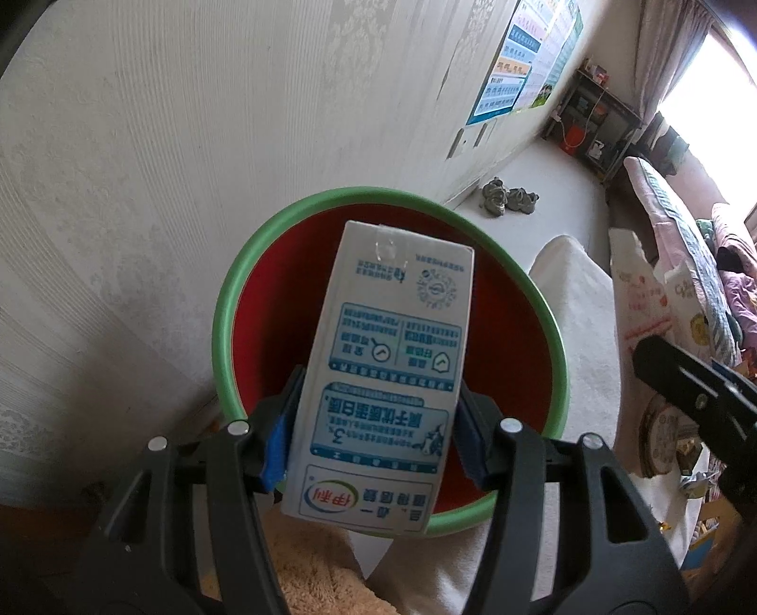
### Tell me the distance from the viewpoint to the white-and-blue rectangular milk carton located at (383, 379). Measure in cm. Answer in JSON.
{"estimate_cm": 9.1}

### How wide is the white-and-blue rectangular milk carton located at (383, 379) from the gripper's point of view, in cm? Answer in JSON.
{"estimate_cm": 5.1}

